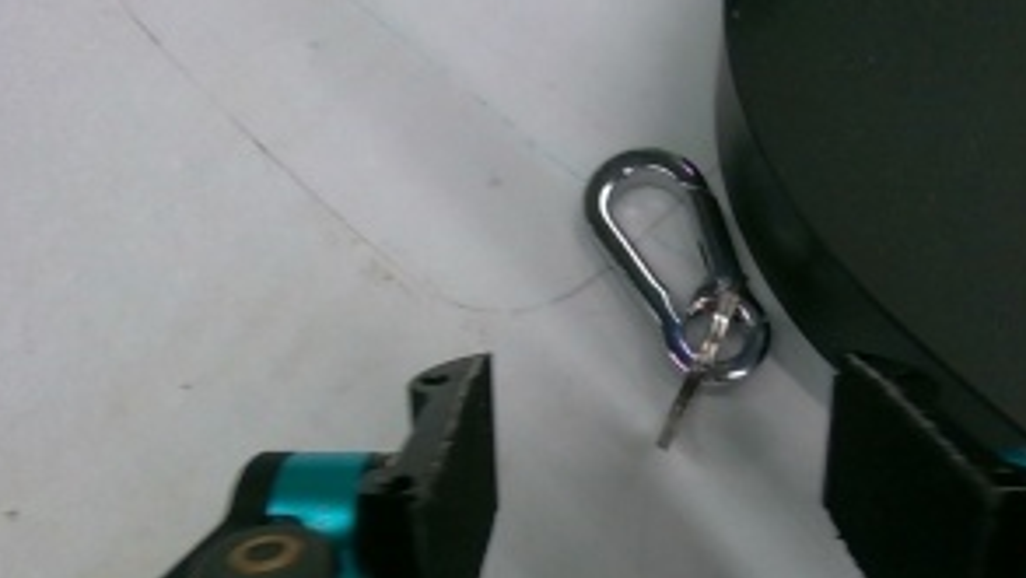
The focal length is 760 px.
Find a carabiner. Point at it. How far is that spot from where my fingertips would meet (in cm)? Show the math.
Where the fingertips would meet: pixel (643, 429), depth: about 11.2 cm
Carabiner: pixel (642, 166), depth: about 14.4 cm
Forward = object depth - fingertip depth = 14.4 - 11.2 = 3.2 cm
Right of the fingertips: about 0.2 cm
Down from the fingertips: about -4.8 cm
Straight-line distance = sqrt(forward^2 + right^2 + down^2) = sqrt(3.2^2 + 0.2^2 + (-4.8)^2) = 5.8 cm
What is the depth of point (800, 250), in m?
0.117
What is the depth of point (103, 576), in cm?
13.4
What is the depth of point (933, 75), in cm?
14.5
